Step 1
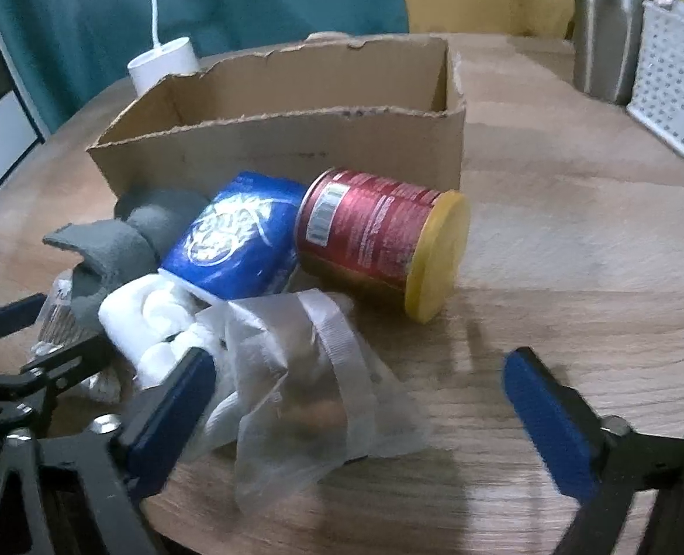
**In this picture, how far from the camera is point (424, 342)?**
0.155 m

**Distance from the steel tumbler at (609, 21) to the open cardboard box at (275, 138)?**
0.298 m

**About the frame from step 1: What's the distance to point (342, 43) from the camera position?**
0.226 m

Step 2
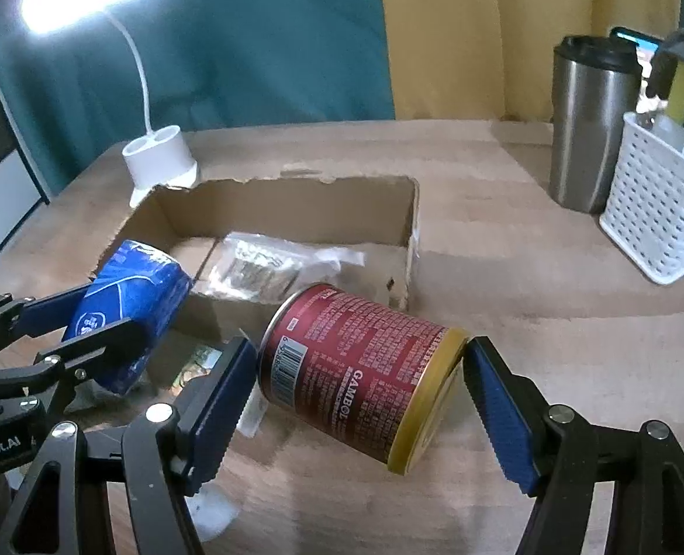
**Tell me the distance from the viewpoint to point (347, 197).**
0.280 m

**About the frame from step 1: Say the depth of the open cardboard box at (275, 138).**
0.171 m

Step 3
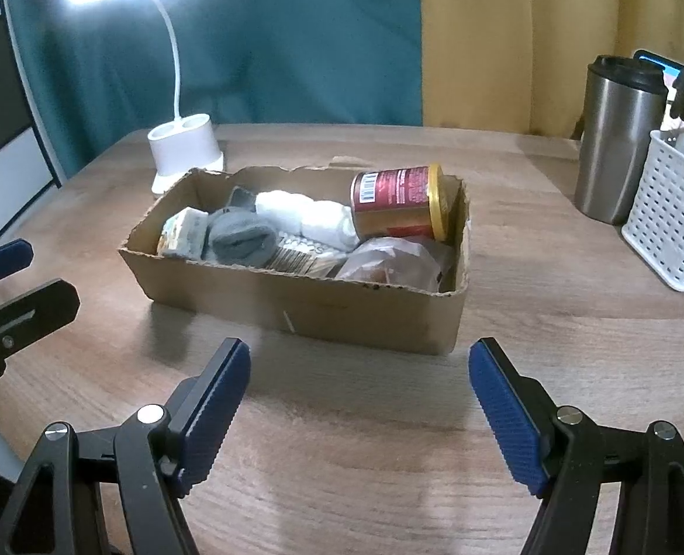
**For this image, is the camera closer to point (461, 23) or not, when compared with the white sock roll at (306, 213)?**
no

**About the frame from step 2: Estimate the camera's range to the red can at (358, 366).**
0.106 m

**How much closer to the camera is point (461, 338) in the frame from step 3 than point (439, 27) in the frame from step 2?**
0.109 m

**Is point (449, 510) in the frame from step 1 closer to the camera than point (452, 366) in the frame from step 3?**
yes

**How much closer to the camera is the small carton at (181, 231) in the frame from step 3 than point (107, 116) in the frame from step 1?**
0.196 m

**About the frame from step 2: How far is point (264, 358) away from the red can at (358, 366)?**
0.034 m

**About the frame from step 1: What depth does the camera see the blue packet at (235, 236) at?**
0.160 m

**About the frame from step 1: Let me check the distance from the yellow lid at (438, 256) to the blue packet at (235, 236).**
0.091 m

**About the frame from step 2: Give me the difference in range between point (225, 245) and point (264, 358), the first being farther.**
0.172 m

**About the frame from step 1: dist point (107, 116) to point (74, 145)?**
0.074 m

